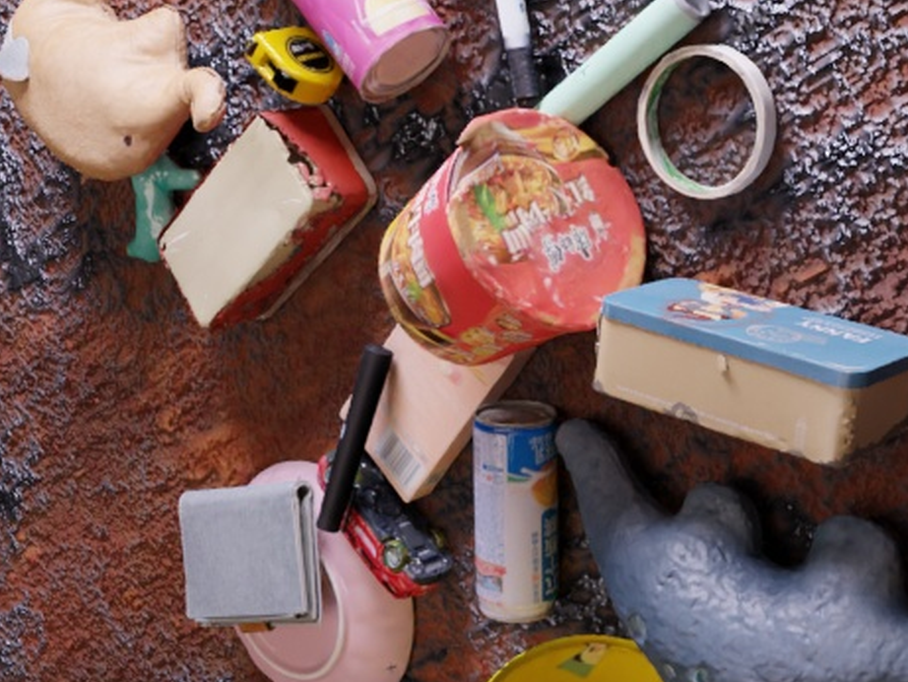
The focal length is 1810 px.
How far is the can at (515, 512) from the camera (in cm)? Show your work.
Opposite edges: (514, 401), (518, 623)
True span ≈ 14.2 cm
Span in the image = √((518 − 514)² + (623 − 401)²) = 222 px
Depth = focal length × true span ÷ span in the image = 1810 × 14.2 ÷ 222 = 115.8 cm
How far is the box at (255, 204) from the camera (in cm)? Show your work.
Opposite edges: (343, 130), (186, 300)
True span ≈ 15.9 cm
Span in the image = √((343 − 186)² + (300 − 130)²) = 231 px
Depth = focal length × true span ÷ span in the image = 1810 × 15.9 ÷ 231 = 124.6 cm
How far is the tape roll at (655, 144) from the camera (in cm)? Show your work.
Opposite edges: (706, 44), (706, 200)
True span ≈ 8.8 cm
Span in the image = 200 − 44 = 156 px
Depth = focal length × true span ÷ span in the image = 1810 × 8.8 ÷ 156 = 102.1 cm
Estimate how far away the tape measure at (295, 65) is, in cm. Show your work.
Opposite edges: (265, 30), (323, 103)
True span ≈ 6.2 cm
Span in the image = √((323 − 265)² + (103 − 30)²) = 93 px
Depth = focal length × true span ÷ span in the image = 1810 × 6.2 ÷ 93 = 120.7 cm
